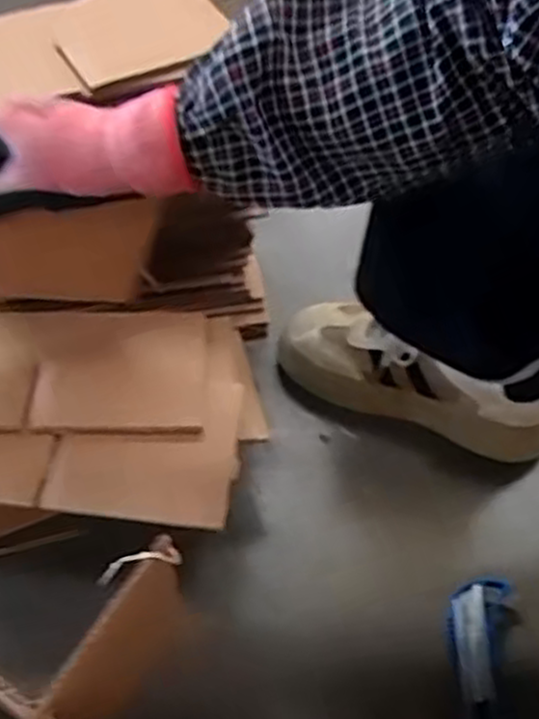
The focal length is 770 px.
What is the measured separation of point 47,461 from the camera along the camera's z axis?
53.6 cm

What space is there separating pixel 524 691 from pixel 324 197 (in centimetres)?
36.4

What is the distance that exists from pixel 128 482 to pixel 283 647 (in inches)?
6.68

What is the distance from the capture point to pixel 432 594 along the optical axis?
602 millimetres

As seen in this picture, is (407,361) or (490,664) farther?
(407,361)

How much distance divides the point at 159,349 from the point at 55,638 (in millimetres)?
241

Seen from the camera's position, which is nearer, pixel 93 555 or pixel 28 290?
pixel 28 290

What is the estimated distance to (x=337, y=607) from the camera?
589mm

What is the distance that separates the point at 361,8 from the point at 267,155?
0.084m

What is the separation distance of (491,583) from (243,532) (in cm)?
19.5

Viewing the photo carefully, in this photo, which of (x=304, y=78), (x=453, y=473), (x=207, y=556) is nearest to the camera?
(x=304, y=78)

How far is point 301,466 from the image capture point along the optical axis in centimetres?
67.9

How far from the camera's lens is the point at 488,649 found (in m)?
0.558

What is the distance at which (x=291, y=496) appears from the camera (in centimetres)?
65.8

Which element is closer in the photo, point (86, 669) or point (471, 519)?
point (86, 669)

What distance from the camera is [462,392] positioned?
64.9 cm

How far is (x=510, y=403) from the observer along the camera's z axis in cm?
64.8

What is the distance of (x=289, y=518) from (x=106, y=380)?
200 millimetres

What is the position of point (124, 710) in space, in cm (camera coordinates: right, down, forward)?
(-9.4, 23.0, 48.0)

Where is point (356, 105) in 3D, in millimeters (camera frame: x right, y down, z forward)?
(42, -126, 407)

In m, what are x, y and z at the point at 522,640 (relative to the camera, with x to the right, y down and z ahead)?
(0.185, 0.208, 0.572)

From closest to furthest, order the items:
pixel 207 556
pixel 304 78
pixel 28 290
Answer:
pixel 304 78 → pixel 28 290 → pixel 207 556

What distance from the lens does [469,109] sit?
0.402m
